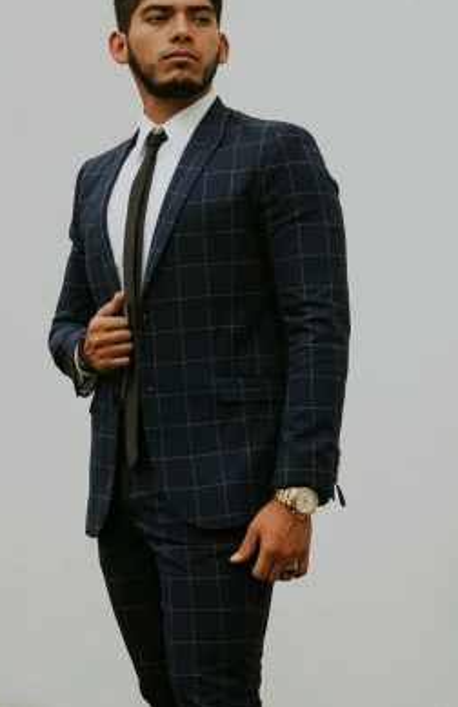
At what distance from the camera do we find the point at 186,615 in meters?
3.18

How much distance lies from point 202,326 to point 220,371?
0.08 m

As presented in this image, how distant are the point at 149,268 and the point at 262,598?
1.93 feet

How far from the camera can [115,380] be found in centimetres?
335

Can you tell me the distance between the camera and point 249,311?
3218 mm

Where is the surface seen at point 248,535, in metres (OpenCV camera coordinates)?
(0.03, 0.30, 3.14)

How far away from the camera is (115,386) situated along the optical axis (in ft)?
11.0

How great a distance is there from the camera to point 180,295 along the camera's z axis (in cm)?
322

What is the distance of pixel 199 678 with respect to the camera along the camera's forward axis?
3.17 m

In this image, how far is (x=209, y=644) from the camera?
316cm

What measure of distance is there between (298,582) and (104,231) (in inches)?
55.4

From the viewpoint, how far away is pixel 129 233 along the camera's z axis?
10.9 ft

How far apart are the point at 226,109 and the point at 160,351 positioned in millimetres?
449

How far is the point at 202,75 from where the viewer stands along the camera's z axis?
130 inches

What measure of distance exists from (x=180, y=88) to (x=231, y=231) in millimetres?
277

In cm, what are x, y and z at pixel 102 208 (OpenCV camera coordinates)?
(-22, -26, 342)

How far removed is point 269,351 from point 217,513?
0.29 m

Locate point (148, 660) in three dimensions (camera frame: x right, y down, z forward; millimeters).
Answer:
(-143, 545, 3400)
